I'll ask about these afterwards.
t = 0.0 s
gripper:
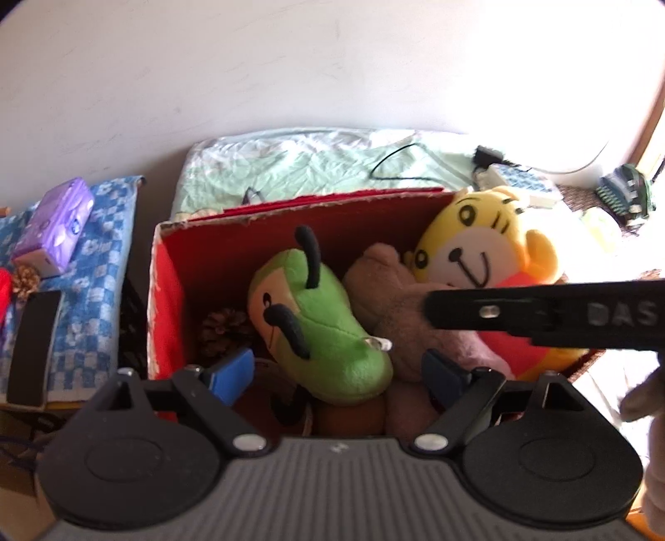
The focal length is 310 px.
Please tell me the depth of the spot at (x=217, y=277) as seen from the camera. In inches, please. 9.5 inches
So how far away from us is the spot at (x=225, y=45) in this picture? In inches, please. 15.9 inches
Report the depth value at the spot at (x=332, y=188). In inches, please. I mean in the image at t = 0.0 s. 18.1 inches
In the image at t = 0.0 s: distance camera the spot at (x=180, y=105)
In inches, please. 18.1 inches
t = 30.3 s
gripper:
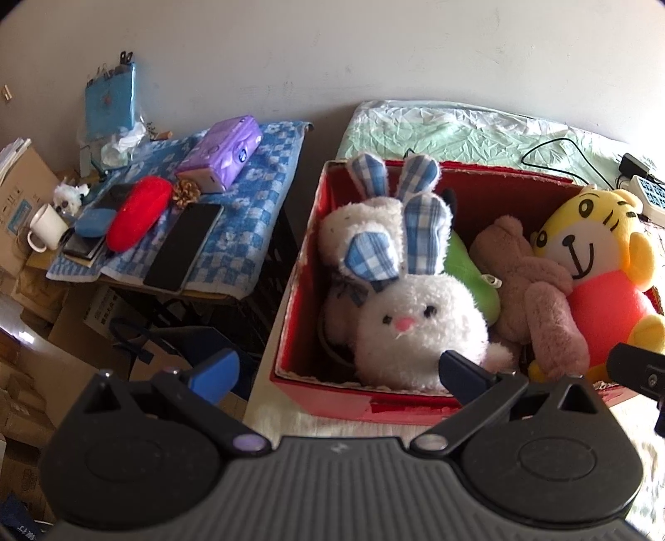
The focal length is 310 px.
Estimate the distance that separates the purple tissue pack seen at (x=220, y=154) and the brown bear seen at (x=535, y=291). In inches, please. 18.8 inches
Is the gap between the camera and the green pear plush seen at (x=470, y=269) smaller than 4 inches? No
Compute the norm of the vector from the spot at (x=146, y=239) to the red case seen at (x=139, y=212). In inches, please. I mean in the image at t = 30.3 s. 1.9 inches
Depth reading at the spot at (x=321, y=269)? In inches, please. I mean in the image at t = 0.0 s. 8.6 inches
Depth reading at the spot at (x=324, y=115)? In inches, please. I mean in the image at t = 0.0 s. 22.6 inches
